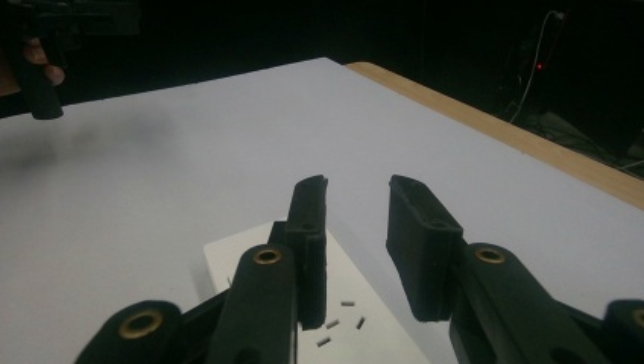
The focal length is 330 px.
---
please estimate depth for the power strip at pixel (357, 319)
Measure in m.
0.19 m
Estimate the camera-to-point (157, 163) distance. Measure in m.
0.35 m
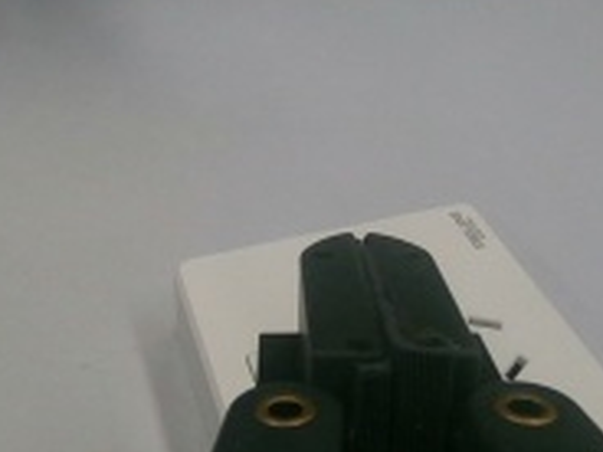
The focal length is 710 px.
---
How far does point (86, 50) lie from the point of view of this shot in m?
0.30 m
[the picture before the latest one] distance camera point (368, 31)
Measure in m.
1.28 m
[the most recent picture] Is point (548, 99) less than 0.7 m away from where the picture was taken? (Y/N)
Y
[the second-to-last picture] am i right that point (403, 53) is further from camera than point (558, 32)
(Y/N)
N
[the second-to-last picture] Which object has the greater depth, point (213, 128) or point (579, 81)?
Point (579, 81)
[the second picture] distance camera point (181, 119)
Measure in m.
0.27 m
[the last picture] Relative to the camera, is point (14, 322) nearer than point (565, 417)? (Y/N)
N
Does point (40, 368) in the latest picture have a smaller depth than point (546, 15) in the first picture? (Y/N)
Y
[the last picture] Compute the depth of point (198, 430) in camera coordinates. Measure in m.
0.17 m
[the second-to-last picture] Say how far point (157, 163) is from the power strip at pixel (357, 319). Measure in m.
0.27 m
